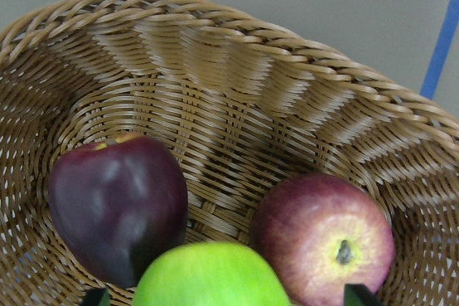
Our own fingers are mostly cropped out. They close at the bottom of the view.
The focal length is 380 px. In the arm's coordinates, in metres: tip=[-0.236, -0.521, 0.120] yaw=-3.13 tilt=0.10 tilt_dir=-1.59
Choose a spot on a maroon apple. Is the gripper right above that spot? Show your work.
Maroon apple: at (119, 199)
Where the gripper would land: (224, 295)
Offset right in the image: about -0.049 m
Offset up in the image: about 0.038 m
Image right, in the arm's axes = (cos(yaw), sin(yaw)) = (cos(-3.13), sin(-3.13)) = (-1.000, -0.012)
Image up, in the arm's axes = (-sin(yaw), cos(yaw)) = (0.012, -1.000)
Move = offset right * image right + offset up * image up = -0.049 * (-1.000, -0.012) + 0.038 * (0.012, -1.000) = (0.049, -0.037) m
Goal = tip + move = (-0.236, -0.521) + (0.049, -0.037) = (-0.187, -0.558) m
Length of the move = sqrt(0.049^2 + (-0.037)^2) = 0.061 m
Lined up (within 0.02 m)? 0.061 >= 0.02, so no
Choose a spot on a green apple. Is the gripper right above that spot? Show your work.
Green apple: at (209, 298)
Where the gripper would land: (224, 295)
Offset right in the image: about -0.007 m
Offset up in the image: about 0.002 m
Image right, in the arm's axes = (cos(yaw), sin(yaw)) = (cos(-3.13), sin(-3.13)) = (-1.000, -0.012)
Image up, in the arm's axes = (-sin(yaw), cos(yaw)) = (0.012, -1.000)
Move = offset right * image right + offset up * image up = -0.007 * (-1.000, -0.012) + 0.002 * (0.012, -1.000) = (0.007, -0.002) m
Goal = tip + move = (-0.236, -0.521) + (0.007, -0.002) = (-0.229, -0.523) m
Length of the move = sqrt(0.007^2 + (-0.002)^2) = 0.007 m
Lined up (within 0.02 m)? 0.007 < 0.02, so yes
